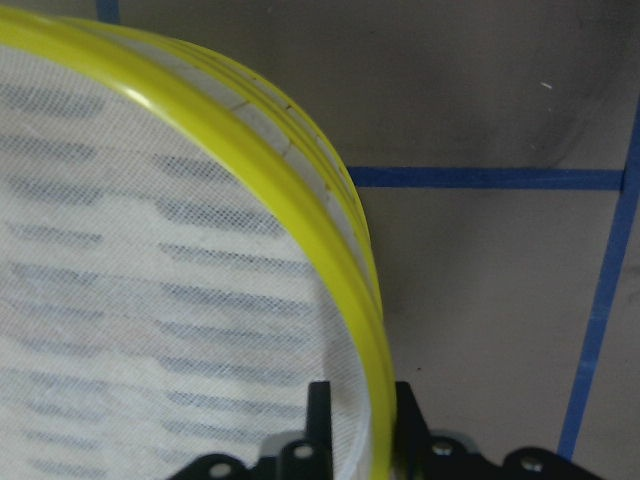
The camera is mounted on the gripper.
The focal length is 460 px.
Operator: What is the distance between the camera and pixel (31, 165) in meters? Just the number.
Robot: 0.146
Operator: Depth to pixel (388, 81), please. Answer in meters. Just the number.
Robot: 0.208
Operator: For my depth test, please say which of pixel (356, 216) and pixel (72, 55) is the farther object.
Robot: pixel (356, 216)
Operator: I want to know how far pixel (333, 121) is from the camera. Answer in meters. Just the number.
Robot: 0.215
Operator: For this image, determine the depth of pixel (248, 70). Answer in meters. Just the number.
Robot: 0.202
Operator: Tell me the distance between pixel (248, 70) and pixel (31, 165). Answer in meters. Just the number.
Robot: 0.096
